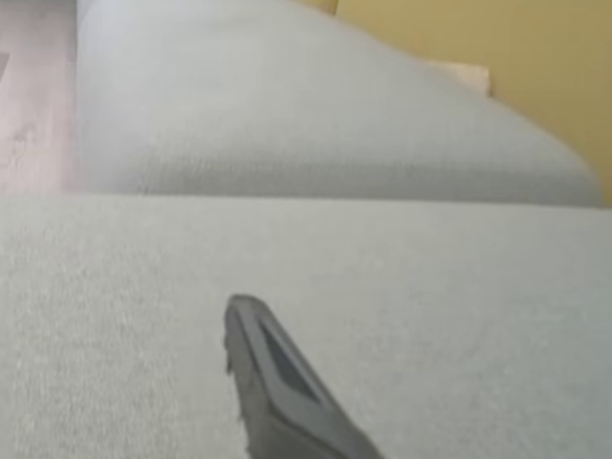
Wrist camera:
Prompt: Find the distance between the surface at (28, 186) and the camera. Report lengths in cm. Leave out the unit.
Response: 131.7

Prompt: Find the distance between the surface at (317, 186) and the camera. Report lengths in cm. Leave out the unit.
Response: 72.6

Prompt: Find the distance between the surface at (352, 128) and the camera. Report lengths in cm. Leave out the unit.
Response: 78.2

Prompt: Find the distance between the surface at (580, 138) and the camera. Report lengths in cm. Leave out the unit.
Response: 97.2

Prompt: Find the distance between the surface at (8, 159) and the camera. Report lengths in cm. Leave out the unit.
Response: 141.1

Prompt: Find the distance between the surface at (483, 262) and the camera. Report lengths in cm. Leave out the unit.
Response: 45.3

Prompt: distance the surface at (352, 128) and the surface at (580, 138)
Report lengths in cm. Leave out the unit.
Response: 34.6

